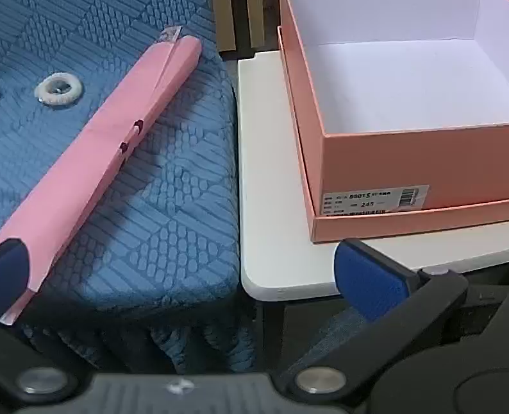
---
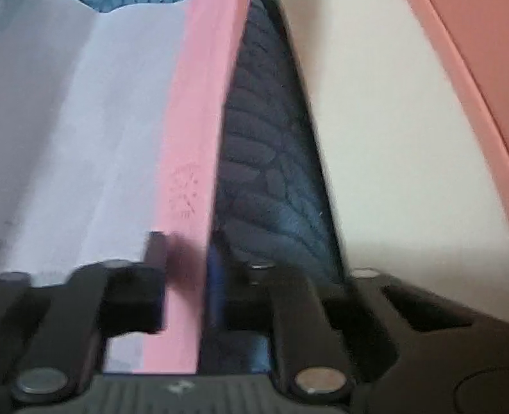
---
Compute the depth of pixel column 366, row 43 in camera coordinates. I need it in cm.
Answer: 21.0 centimeters
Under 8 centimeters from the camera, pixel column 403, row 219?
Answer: no
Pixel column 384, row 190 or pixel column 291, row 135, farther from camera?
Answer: pixel column 291, row 135
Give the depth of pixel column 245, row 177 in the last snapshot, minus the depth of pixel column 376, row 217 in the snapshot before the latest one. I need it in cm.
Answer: -19.4 centimeters
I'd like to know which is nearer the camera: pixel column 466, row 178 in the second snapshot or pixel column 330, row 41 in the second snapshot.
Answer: pixel column 466, row 178 in the second snapshot
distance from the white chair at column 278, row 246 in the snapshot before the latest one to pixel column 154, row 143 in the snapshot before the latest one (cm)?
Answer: 19.4 centimeters
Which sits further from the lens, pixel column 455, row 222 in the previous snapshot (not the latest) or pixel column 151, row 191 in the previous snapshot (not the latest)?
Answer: pixel column 151, row 191 in the previous snapshot (not the latest)
